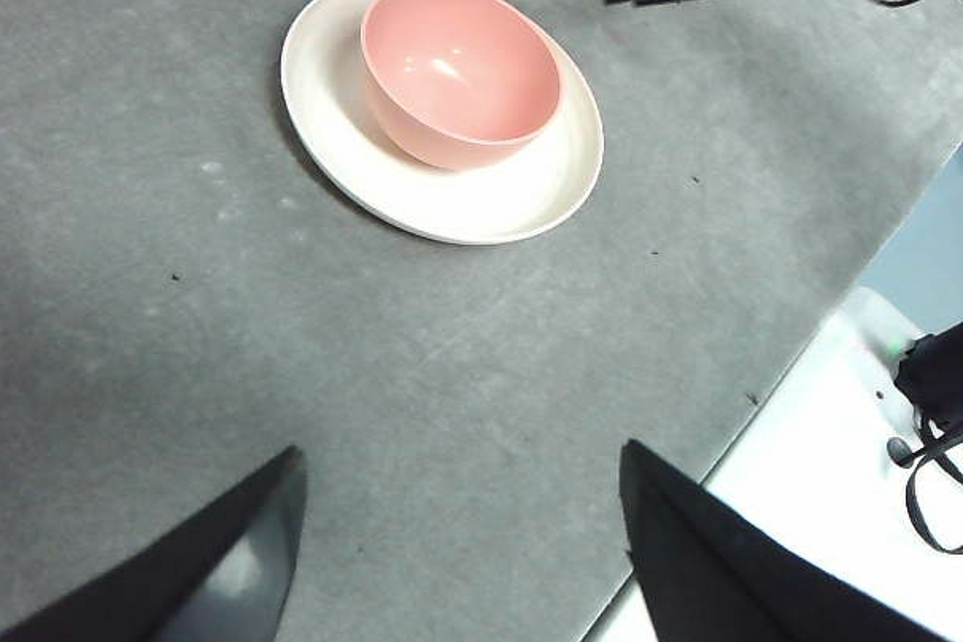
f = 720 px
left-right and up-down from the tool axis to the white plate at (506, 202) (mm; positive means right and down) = (23, 31)
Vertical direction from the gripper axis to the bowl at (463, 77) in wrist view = up
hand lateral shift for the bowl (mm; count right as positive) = -3
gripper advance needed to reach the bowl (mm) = 383
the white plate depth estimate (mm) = 438
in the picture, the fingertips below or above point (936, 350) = below
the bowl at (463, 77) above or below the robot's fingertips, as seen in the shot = above
